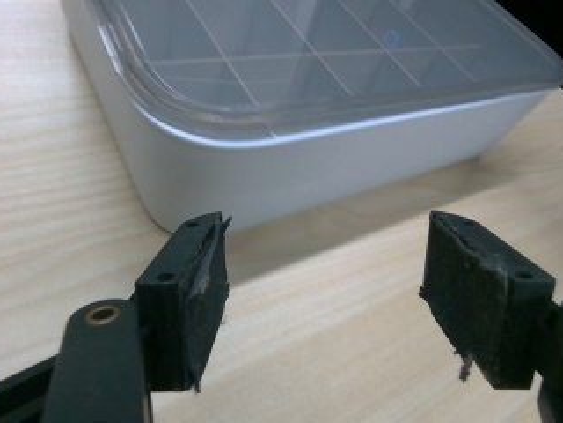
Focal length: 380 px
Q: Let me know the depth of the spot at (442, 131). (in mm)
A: 224 mm from the camera.
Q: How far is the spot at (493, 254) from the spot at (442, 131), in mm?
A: Estimated: 168 mm.
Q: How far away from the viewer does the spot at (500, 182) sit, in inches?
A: Close to 13.4 in.
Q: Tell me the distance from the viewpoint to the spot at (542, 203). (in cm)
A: Somewhere near 34.0 cm.
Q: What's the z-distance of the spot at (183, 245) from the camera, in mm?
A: Roughly 82 mm from the viewpoint.
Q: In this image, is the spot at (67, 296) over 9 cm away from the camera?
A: yes
